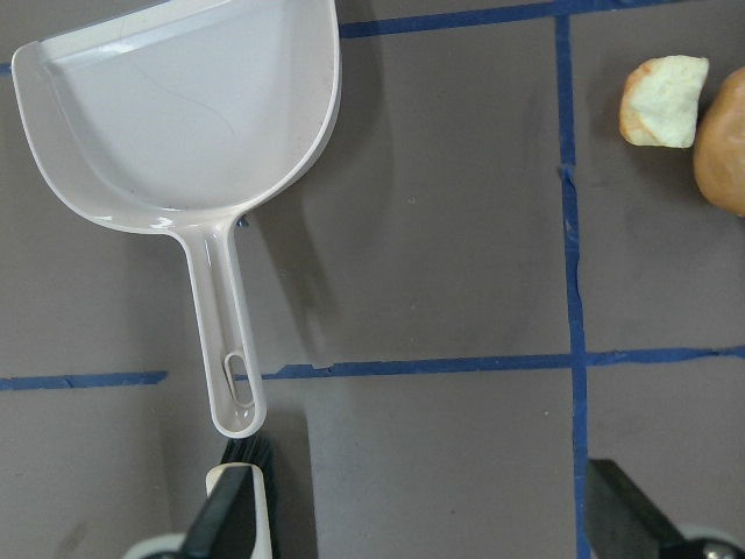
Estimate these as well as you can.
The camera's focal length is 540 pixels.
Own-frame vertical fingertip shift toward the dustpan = up
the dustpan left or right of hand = left
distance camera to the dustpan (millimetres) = 369
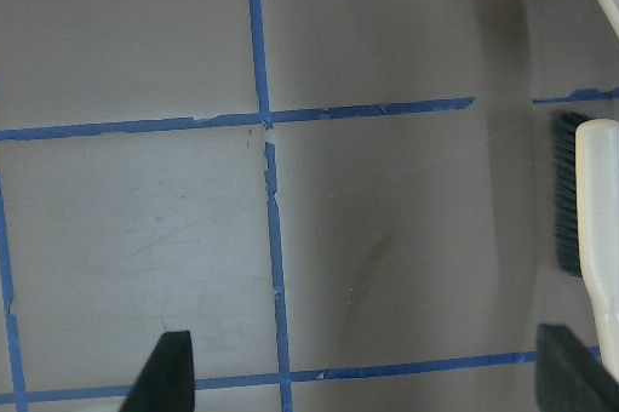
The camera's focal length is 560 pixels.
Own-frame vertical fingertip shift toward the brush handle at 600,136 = up
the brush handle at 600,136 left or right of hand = right
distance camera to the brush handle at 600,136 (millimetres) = 454
